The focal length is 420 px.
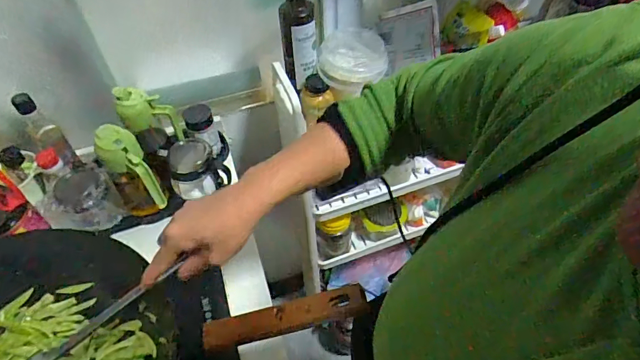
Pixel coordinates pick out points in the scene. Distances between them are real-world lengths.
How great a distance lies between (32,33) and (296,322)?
2.060 ft

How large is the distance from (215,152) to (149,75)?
0.20 meters

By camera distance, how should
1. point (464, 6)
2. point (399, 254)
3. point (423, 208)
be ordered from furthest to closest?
point (399, 254), point (423, 208), point (464, 6)

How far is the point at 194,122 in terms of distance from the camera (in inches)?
31.30

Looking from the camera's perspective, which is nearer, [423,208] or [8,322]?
[8,322]

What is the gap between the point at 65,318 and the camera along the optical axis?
0.56 metres

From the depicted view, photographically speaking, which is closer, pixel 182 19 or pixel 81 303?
pixel 81 303

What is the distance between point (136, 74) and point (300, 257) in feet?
2.44

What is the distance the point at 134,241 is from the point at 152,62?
13.56 inches

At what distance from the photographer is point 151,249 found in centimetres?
77.4

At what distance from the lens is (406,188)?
0.94 m

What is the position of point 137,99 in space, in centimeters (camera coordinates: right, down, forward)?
(-30.7, -13.7, 71.5)

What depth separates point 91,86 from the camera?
81.5cm

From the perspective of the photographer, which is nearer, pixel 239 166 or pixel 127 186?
pixel 127 186

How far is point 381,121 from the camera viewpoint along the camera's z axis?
0.45 m

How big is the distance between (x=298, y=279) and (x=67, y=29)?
0.96 metres

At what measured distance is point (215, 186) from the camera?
0.76 metres

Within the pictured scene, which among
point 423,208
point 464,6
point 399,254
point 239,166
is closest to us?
point 464,6

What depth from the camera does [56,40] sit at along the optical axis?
0.71 meters

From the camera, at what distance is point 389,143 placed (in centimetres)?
45.5

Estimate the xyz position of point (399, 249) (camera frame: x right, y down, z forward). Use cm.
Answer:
(24.5, 21.4, 130.9)

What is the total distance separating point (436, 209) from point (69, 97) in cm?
88.8

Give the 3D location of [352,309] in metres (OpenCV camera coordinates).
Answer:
(0.035, 0.137, 0.449)
